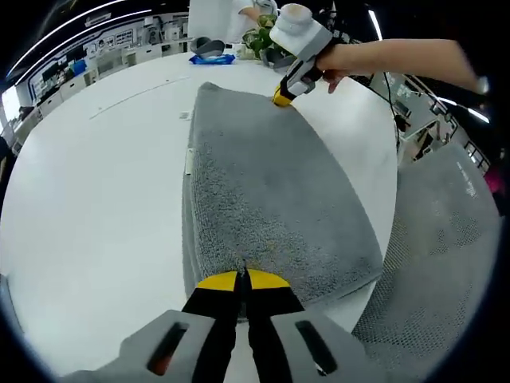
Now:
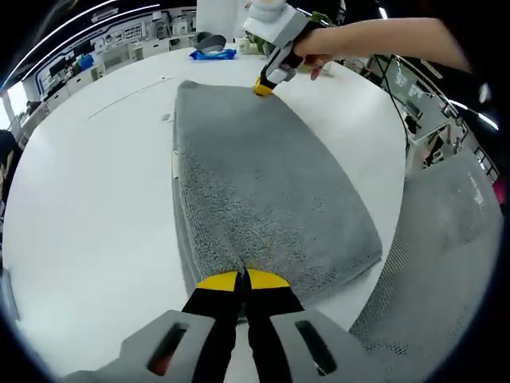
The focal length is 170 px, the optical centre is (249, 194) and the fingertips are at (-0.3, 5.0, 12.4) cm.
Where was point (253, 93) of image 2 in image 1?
[272, 103]
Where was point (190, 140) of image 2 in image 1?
[206, 140]
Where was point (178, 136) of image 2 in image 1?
[195, 135]
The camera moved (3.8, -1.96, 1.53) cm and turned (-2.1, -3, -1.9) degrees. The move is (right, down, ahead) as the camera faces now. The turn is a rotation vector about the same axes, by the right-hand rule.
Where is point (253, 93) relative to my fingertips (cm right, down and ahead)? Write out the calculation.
Match in image 1: (272, 103)
Lens distortion: too large to triangulate
Depth ≈ 26.3 cm
Right of the camera ≈ 0.8 cm
Down from the camera ≈ -17.8 cm
Offset = (right, down, depth) - fingertips = (0.8, -17.8, 26.3) - (-0.3, 5.0, 12.4) = (1.1, -22.8, 13.9) cm
Between the fingers? no
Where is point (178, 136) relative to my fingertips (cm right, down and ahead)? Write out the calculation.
Match in image 1: (195, 135)
Lens distortion: too large to triangulate
Depth ≈ 17.8 cm
Right of the camera ≈ -8.2 cm
Down from the camera ≈ -6.7 cm
Offset = (right, down, depth) - fingertips = (-8.2, -6.7, 17.8) - (-0.3, 5.0, 12.4) = (-7.9, -11.7, 5.4) cm
Between the fingers? no
